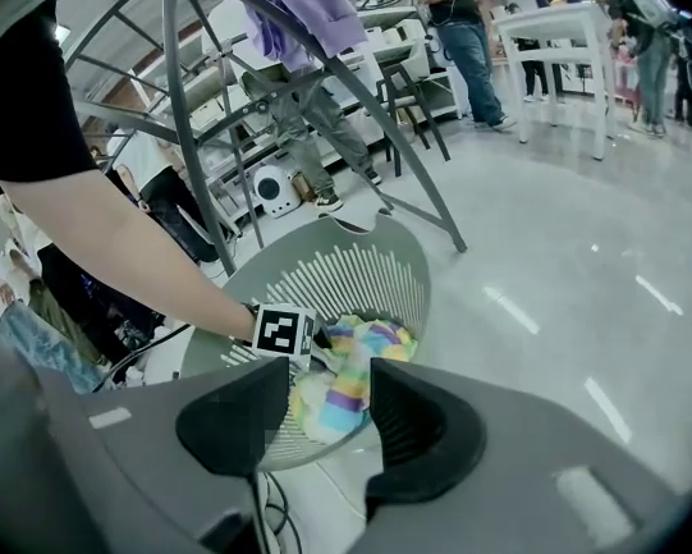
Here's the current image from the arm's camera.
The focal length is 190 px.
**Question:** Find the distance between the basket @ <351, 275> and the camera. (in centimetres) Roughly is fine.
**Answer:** 39cm

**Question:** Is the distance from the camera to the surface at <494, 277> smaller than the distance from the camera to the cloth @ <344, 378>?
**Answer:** No

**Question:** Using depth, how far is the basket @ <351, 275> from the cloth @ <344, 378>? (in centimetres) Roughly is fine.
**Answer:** 19cm

